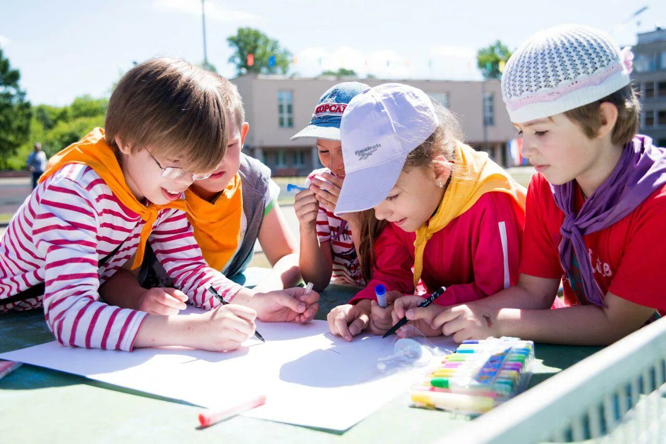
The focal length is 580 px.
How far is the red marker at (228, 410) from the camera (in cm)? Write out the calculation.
Opposite edges: (198, 422), (266, 397)
Actual size across the view ≈ 13.9 cm
Size in the image = sqrt((266 - 198)^2 + (422 - 397)^2) = 72 px
Distance from the camera = focal length * actual size / size in the image = 580 * 13.9 / 72 = 112.0 cm
